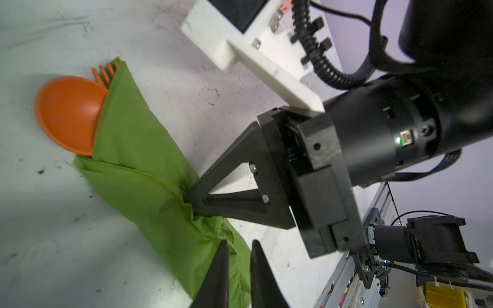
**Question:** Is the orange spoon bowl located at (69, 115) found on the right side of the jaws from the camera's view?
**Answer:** No.

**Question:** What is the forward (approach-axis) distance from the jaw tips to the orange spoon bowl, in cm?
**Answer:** 4.0

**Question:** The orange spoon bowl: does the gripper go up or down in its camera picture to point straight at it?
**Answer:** up

